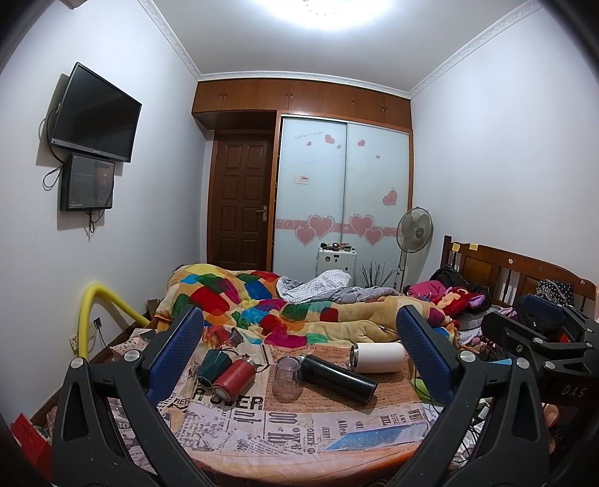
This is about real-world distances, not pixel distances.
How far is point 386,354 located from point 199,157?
292.6 centimetres

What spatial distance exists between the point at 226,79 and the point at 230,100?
0.998 feet

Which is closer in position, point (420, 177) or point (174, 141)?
point (174, 141)

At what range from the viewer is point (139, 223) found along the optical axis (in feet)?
4.86

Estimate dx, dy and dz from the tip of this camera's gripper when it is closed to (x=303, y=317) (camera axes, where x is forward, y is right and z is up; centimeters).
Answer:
(85.6, 1.7, -30.1)

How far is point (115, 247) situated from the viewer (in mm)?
1186

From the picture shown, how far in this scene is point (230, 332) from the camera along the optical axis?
719 millimetres

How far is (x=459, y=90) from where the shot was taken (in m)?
1.28

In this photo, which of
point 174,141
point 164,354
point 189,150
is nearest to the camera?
point 164,354

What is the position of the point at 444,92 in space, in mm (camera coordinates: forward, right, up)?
(1506, 1354, 1399)

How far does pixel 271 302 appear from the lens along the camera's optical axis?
107.6cm

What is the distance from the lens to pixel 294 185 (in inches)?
91.76

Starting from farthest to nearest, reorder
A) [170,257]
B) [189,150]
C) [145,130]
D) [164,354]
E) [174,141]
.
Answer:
[189,150], [170,257], [174,141], [145,130], [164,354]

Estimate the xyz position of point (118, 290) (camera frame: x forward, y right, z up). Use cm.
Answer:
(121.1, -126.1, -33.7)

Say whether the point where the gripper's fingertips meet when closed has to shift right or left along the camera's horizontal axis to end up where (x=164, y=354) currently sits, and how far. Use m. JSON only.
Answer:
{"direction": "left", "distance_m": 0.053}

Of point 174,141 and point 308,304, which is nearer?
point 308,304

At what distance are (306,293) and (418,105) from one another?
238.1 cm

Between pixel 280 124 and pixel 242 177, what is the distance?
0.94 metres

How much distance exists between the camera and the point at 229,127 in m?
2.67

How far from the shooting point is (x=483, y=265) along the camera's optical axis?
117.2 cm

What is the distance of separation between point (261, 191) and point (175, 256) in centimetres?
134.5

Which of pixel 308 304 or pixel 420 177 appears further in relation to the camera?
pixel 420 177

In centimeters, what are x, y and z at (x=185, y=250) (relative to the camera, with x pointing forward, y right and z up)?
(246.5, -133.5, -10.6)

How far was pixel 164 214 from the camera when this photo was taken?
1.90m

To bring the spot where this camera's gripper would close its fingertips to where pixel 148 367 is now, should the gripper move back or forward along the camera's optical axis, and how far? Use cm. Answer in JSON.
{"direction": "back", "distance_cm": 6.9}

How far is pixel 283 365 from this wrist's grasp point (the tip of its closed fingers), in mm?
400

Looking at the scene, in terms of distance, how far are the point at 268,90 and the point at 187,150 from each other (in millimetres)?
1114
